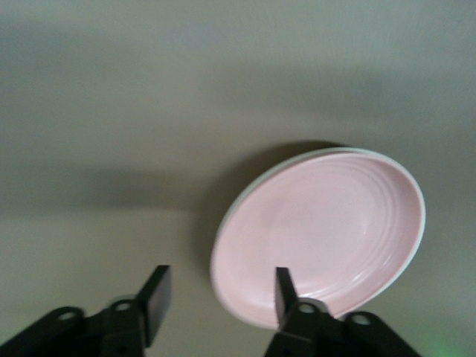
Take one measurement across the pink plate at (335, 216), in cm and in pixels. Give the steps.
Physical size ≈ 19.3 cm
Opposite edges: (212, 252), (424, 217)
Size in pixels = sqrt((424 - 212)^2 + (252 - 217)^2) = 215 px
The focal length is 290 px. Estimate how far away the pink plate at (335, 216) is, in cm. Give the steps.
Depth = focal length * physical size / size in pixels = 290 * 19.3 / 215 = 26.0 cm
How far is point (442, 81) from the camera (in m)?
0.232
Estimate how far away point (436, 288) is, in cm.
34.8
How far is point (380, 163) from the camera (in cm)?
23.2
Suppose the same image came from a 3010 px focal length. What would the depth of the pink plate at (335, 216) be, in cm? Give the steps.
Depth = focal length * physical size / size in pixels = 3010 * 19.3 / 215 = 270.2 cm
